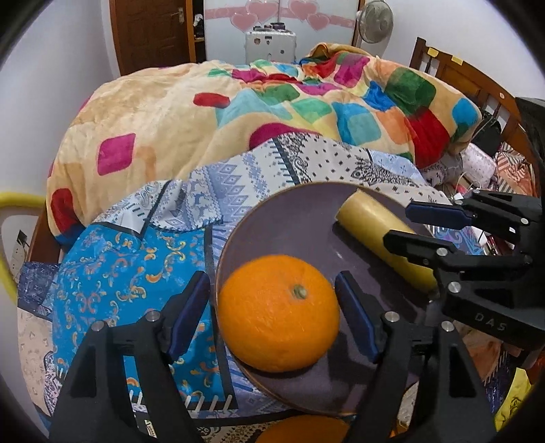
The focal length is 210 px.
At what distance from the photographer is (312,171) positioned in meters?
0.28

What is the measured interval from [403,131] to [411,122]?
0.281ft

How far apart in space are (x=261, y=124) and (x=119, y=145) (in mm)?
275

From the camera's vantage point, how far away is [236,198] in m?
0.29

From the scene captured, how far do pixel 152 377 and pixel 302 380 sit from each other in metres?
0.10

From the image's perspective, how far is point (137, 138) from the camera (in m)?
0.31

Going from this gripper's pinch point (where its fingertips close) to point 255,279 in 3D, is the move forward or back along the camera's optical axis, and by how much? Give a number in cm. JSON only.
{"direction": "back", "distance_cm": 3.9}

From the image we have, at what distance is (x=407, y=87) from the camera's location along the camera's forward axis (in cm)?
41.7

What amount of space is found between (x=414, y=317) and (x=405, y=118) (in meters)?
0.51

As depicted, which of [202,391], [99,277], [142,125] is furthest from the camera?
[142,125]

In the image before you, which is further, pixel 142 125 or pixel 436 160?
pixel 436 160

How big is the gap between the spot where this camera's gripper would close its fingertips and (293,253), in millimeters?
35

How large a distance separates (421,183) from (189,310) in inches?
12.20

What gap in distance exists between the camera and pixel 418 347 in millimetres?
56

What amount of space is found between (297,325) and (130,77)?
30.16 inches

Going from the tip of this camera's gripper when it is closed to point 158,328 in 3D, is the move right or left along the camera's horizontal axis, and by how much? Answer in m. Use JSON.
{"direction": "left", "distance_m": 0.044}

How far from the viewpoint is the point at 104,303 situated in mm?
129

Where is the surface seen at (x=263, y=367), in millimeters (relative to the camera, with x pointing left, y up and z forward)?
(5, -70, 81)

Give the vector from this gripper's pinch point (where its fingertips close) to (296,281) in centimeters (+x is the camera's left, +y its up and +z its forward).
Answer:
(-1.1, 0.6, -3.7)

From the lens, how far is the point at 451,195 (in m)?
0.49

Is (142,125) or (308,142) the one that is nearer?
(308,142)

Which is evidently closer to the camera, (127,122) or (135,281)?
(135,281)

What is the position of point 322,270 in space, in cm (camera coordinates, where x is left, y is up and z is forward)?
(-3.7, -3.8, 15.4)

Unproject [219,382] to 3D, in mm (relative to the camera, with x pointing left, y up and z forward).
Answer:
(36, -111, 108)

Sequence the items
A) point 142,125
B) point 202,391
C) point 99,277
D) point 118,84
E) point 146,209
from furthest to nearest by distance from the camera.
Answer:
point 118,84 → point 142,125 → point 146,209 → point 99,277 → point 202,391

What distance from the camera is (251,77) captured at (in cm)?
60.8

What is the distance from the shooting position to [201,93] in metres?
0.40
